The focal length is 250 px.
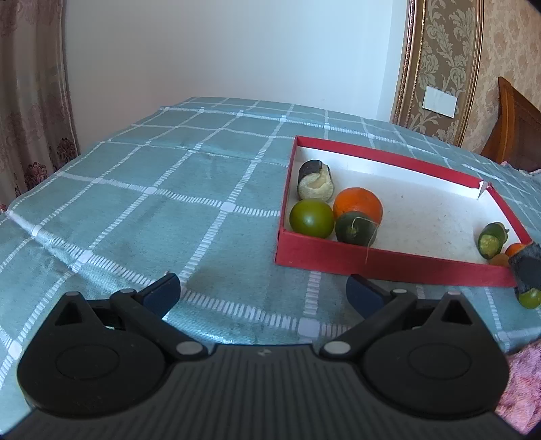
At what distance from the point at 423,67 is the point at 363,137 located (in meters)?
0.539

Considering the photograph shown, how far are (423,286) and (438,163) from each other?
35.6 cm

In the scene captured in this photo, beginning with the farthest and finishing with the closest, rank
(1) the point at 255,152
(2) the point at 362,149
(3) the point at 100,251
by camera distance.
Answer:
(1) the point at 255,152, (2) the point at 362,149, (3) the point at 100,251

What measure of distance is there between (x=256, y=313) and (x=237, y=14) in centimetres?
84.4

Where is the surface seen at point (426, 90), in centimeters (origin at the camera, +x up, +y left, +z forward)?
(44.4, -57.9, 68.2)

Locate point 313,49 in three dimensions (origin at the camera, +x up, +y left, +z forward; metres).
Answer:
(0.546, -0.165, 0.696)

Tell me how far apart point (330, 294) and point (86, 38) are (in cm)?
105.8

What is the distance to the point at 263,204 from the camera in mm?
245

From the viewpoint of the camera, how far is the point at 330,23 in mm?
638

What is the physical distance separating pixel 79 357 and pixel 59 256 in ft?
0.567

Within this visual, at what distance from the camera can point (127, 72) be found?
686 mm

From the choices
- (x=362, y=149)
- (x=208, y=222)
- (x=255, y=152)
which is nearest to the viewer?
(x=208, y=222)

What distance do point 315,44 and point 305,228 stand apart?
774mm

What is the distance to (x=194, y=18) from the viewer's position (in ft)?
1.998

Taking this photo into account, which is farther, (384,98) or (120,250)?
(384,98)

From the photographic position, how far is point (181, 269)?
0.564 ft

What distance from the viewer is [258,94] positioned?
0.787 metres

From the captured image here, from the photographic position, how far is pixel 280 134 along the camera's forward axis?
40.9cm

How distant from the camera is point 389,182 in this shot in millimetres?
294

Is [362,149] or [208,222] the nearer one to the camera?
[208,222]

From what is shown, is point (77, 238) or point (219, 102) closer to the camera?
point (77, 238)

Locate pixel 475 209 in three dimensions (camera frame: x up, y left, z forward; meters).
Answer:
(0.008, -0.306, 0.270)

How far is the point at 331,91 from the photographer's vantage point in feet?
2.570
